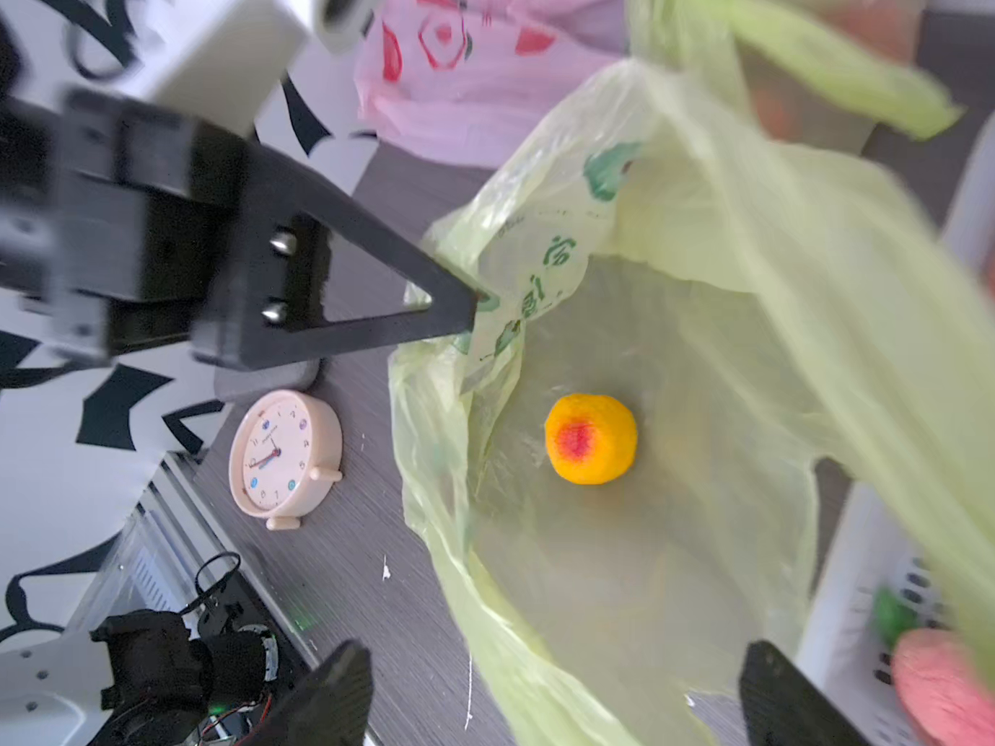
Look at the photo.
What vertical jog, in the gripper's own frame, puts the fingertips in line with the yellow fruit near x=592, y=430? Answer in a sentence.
It's 9.4 cm down.
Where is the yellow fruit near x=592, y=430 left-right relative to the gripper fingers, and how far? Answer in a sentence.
That's 1.4 cm right.
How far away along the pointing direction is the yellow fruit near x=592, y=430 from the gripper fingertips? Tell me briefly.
Around 23.9 cm forward.
